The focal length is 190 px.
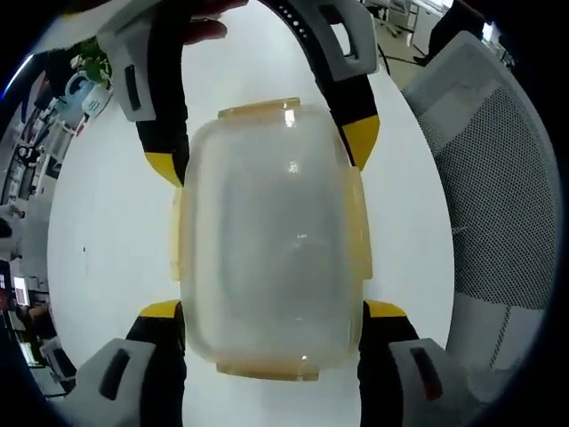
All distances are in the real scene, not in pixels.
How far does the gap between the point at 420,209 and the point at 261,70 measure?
0.294 metres

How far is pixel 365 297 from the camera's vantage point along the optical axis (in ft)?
0.481

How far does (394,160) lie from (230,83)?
0.260 m

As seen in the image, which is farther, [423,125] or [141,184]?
[141,184]

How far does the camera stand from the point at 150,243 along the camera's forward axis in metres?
0.195

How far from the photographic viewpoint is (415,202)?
0.157m

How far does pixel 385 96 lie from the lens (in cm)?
19.1

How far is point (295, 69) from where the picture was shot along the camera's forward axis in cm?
22.5

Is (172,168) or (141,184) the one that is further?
(141,184)

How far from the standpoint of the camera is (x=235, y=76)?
24.1 cm

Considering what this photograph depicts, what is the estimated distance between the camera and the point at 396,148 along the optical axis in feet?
0.567

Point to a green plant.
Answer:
(89,62)

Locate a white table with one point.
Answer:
(107, 231)

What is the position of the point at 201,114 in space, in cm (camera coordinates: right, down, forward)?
(-11.6, -14.6, 22.9)

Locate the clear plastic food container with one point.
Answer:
(271, 236)

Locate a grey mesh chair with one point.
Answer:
[498,196]

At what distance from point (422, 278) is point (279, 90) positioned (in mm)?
282

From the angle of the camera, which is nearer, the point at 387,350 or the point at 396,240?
the point at 387,350

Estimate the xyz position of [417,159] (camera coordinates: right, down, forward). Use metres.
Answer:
(0.155, -0.063, 0.166)

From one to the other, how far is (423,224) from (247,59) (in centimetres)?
37.2

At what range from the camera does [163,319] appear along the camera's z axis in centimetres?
6.7
